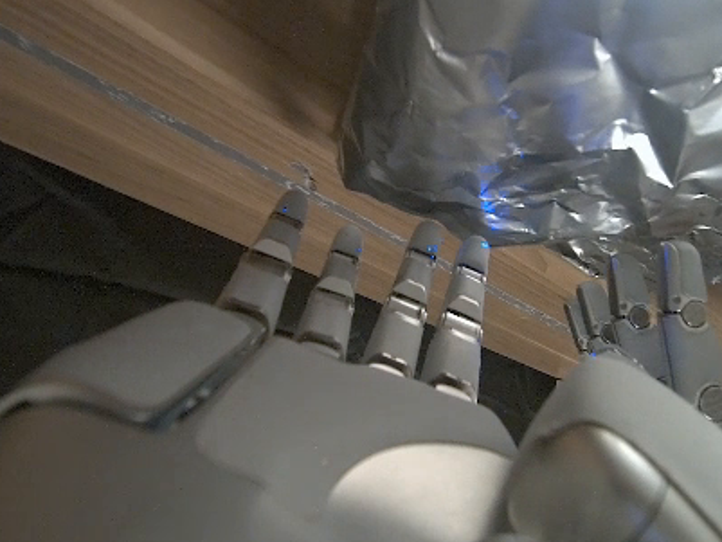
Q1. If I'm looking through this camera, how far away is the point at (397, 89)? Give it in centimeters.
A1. approx. 13.0cm

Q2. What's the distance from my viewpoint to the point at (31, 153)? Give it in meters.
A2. approx. 0.437m

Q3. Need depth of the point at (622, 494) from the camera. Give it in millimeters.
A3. approx. 43mm

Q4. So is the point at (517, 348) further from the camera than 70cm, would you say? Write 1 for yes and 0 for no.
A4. 0

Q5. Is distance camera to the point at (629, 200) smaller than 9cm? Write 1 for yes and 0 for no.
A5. 0

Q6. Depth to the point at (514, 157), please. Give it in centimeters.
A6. approx. 13.9cm

